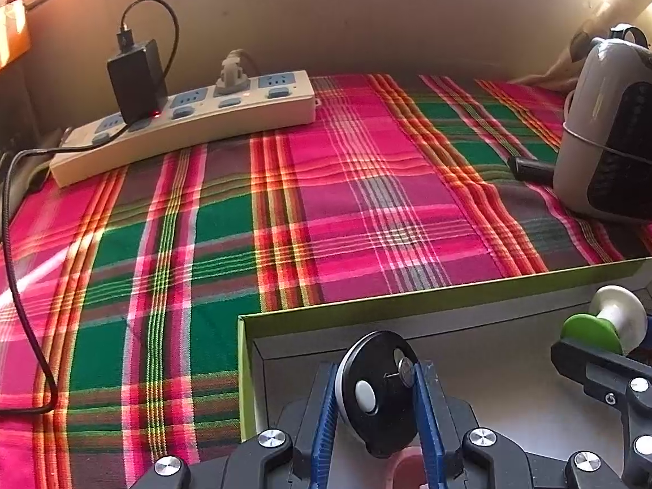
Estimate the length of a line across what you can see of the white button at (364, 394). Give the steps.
Physical size ≈ 1.1 cm
Endpoints: (360, 380), (370, 413)
Size in the image = √((370 - 360)² + (413 - 380)²) = 34 px
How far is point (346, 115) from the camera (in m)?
0.280
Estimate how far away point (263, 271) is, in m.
0.171
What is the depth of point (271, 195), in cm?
20.4
